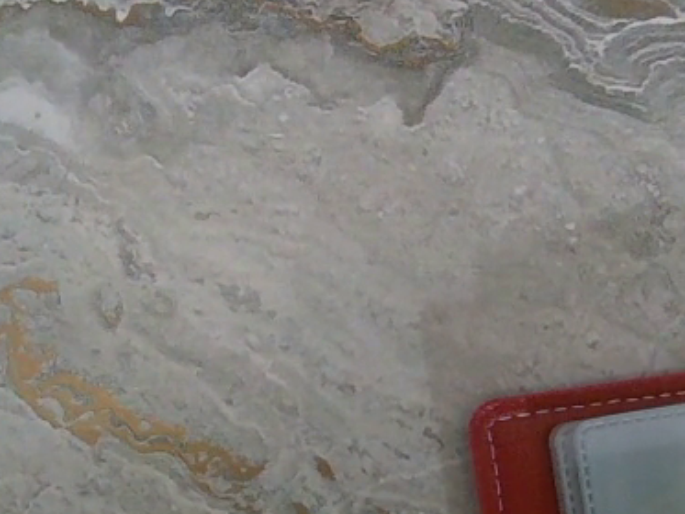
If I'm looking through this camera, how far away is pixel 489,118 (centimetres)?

Approx. 12.8 cm

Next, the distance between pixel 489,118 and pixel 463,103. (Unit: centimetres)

Approx. 0.5 cm

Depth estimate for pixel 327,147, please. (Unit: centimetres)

Approx. 12.9 cm

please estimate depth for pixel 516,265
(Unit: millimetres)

Approx. 126 mm

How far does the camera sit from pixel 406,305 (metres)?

Approx. 0.126 m

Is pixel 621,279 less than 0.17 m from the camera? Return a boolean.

True

